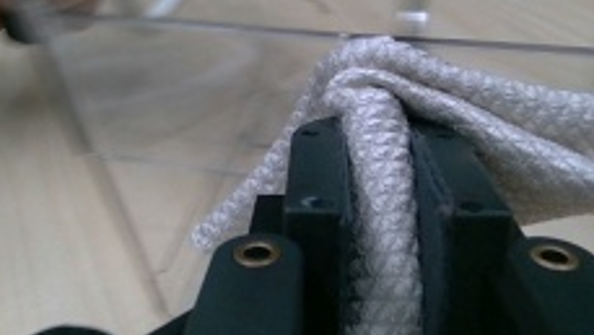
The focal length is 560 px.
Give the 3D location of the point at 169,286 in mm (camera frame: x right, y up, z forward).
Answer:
(-47, -44, 217)

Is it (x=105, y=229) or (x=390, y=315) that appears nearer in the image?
(x=390, y=315)

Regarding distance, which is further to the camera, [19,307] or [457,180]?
[19,307]

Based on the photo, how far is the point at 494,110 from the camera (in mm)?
102

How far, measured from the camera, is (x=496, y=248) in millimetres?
72

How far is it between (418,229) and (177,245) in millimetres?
159

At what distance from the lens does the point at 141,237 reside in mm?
235

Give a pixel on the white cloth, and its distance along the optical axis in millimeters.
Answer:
(522, 149), 97 millimeters

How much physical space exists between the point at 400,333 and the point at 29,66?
12.60 inches

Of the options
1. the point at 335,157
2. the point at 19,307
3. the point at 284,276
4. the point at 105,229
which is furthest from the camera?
the point at 105,229

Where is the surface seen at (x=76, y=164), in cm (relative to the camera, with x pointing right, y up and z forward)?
(-10.4, 0.2, 27.0)

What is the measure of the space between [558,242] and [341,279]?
0.028m

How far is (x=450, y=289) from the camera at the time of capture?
0.074 meters

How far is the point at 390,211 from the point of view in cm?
8.8

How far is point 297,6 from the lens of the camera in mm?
366

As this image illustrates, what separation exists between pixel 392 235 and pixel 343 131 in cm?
2.3

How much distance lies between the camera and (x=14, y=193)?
259 millimetres

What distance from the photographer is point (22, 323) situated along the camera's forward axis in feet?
0.690
